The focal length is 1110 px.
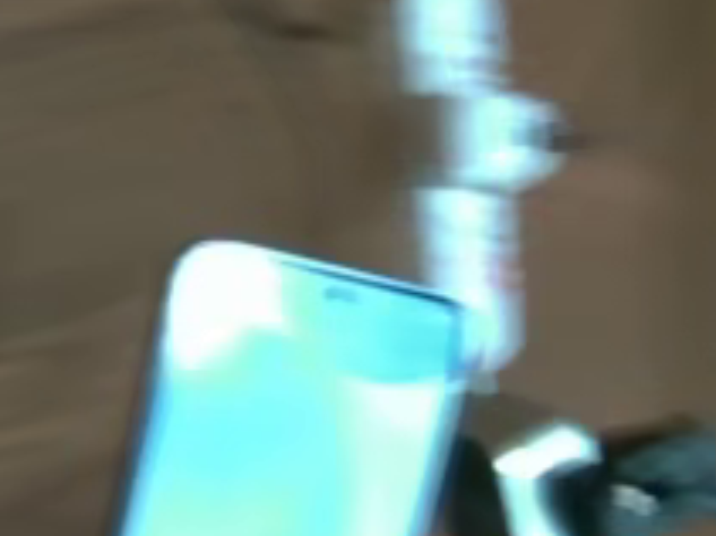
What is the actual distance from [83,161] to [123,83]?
0.124 feet

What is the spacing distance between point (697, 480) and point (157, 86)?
0.262 meters

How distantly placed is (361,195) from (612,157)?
1.070 ft

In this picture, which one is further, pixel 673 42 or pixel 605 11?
pixel 673 42

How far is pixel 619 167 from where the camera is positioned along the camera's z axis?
2.804ft

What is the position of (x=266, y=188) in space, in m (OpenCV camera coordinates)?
(-0.043, -0.036, 0.505)

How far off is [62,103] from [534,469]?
0.231 meters

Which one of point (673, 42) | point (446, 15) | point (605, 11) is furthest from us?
point (673, 42)

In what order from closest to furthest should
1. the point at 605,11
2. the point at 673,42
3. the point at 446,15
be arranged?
1. the point at 446,15
2. the point at 605,11
3. the point at 673,42

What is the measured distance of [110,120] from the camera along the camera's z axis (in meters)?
0.423

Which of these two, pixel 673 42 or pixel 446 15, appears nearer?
pixel 446 15

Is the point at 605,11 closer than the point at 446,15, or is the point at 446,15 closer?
the point at 446,15

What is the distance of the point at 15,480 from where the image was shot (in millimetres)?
388

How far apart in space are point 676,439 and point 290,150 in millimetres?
279

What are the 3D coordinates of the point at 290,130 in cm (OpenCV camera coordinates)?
(-3.3, -6.4, 52.1)

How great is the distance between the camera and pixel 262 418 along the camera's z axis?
0.737 feet

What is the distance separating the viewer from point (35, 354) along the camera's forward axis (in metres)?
0.394

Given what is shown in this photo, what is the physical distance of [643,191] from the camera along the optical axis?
89.6 centimetres

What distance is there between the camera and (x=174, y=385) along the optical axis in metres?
0.217

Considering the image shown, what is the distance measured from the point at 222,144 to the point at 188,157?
0.022 m

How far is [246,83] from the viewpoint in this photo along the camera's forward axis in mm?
491

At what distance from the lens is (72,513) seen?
41.1 cm

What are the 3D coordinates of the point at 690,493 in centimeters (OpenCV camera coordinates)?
(7.9, 5.5, 27.9)
